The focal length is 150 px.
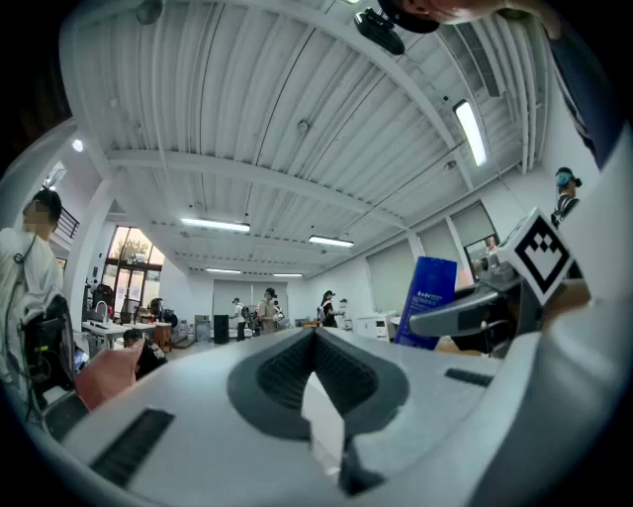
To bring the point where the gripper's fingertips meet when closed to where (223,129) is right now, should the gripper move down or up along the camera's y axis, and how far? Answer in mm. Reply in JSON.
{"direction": "up", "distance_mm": 1355}

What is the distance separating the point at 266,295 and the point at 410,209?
3548mm

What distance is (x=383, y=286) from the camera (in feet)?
12.858

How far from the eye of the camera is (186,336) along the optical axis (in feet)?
12.602

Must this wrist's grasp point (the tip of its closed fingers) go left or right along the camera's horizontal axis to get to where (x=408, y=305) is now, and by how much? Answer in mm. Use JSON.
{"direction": "right", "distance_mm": 108}

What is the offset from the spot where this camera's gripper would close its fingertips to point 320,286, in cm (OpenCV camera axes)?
(26.7, 137.9, 592.8)

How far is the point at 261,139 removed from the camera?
1.364 m

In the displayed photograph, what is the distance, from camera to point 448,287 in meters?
0.134

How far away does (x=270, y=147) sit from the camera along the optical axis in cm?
147.7

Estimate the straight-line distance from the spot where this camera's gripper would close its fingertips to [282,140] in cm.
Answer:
188.2

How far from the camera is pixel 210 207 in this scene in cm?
221.9

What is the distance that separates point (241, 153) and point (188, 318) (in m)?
5.843

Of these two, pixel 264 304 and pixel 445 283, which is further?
pixel 264 304

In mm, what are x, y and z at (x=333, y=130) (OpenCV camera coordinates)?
(213, -1328, 1350)

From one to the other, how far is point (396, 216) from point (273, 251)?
3.366 meters

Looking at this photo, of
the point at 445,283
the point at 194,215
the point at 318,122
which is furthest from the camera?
the point at 194,215

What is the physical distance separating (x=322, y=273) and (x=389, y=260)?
2825mm

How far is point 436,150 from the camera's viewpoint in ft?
4.840

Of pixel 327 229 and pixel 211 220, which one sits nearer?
pixel 211 220

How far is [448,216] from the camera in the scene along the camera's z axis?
8.153ft

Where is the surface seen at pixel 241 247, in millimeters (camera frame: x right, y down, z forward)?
(-1969, -135, 3813)

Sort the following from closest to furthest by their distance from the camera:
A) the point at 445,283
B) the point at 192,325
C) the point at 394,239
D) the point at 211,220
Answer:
1. the point at 445,283
2. the point at 211,220
3. the point at 394,239
4. the point at 192,325

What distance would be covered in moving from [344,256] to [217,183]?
4.214 metres

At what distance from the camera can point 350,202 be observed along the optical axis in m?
2.354

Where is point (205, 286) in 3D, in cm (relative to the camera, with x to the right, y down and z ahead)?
(-402.2, 128.1, 471.4)

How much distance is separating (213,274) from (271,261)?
7.884 ft
